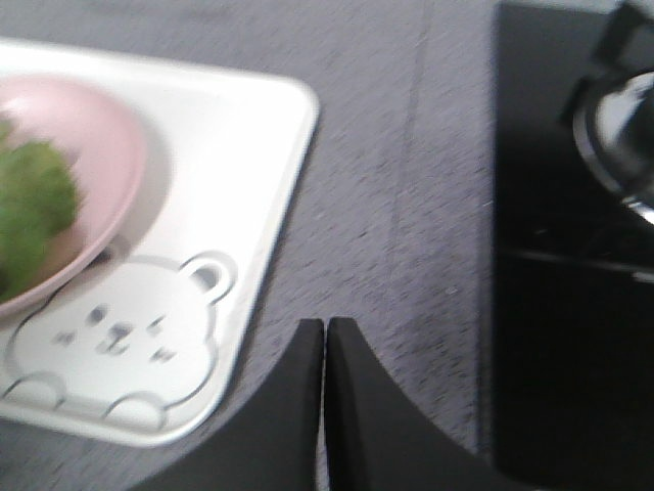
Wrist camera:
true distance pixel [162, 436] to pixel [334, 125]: 24.6 cm
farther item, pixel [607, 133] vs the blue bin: not in view
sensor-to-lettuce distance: 30.1 cm
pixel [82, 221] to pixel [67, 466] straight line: 14.3 cm
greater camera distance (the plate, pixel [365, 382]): the plate
